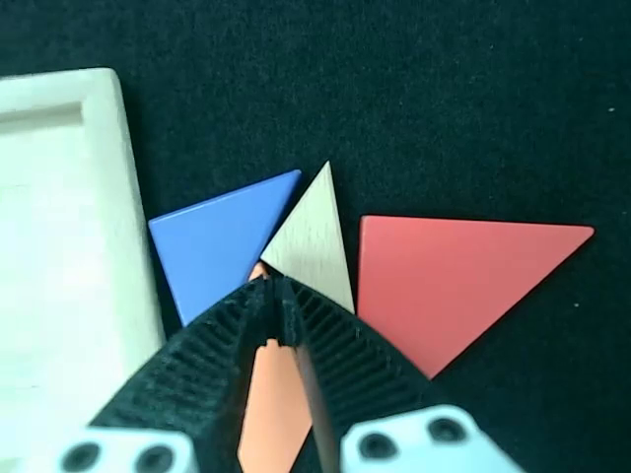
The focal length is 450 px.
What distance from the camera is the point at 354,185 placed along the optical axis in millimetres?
139

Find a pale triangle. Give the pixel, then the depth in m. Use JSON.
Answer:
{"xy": [314, 246], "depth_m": 0.132}

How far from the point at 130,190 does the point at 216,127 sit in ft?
0.106

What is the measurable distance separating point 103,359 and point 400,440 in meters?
0.101

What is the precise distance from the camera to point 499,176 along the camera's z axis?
139mm

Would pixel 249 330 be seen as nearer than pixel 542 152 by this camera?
Yes

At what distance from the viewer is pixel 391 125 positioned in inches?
5.48

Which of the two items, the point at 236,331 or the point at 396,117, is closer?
the point at 236,331

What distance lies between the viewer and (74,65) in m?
0.141

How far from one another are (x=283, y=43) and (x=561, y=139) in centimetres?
9.1

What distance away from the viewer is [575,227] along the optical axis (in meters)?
0.130

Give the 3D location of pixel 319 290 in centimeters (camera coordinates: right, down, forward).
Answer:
(0.3, 1.8, 13.2)

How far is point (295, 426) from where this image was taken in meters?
0.133

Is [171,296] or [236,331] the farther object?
[171,296]

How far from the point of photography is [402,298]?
13.2 cm

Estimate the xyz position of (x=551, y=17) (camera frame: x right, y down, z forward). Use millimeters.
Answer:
(75, -66, 138)

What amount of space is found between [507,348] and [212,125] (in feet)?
0.375

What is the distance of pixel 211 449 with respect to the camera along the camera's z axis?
7.9 cm
